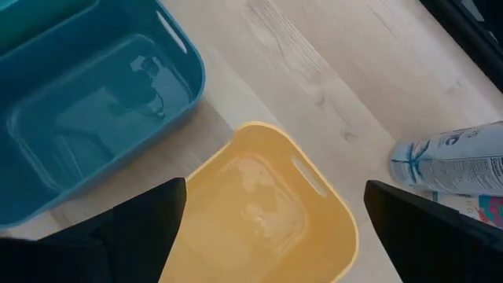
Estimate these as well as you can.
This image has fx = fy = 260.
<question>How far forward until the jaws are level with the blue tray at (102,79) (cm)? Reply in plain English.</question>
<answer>18.6 cm.</answer>
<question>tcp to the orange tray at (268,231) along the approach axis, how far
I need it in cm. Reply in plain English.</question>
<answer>12.6 cm more.</answer>
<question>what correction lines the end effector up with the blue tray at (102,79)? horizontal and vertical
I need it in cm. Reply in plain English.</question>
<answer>Needs 17.4 cm to the left and 2.4 cm up to point at the blue tray at (102,79).</answer>
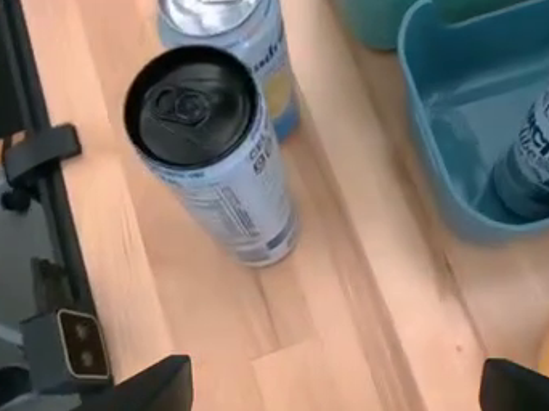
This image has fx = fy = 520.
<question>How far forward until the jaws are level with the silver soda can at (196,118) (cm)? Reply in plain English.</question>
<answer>11.8 cm.</answer>
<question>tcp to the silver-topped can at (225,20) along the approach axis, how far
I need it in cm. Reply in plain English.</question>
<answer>18.4 cm more.</answer>
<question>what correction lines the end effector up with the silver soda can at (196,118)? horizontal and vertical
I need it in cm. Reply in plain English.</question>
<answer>Needs 4.7 cm to the left and 4.5 cm up to point at the silver soda can at (196,118).</answer>
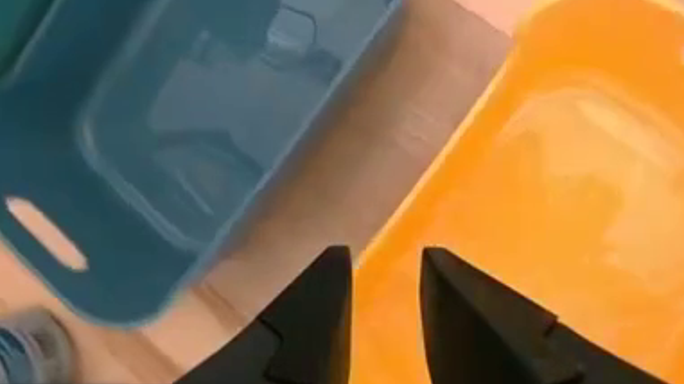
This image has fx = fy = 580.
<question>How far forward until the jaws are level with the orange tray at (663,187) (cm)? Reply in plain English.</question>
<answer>13.2 cm.</answer>
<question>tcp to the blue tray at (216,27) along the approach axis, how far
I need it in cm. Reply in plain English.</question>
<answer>21.0 cm more.</answer>
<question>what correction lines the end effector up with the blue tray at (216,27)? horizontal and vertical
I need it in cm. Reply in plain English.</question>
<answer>Needs 7.1 cm to the left and 1.7 cm up to point at the blue tray at (216,27).</answer>
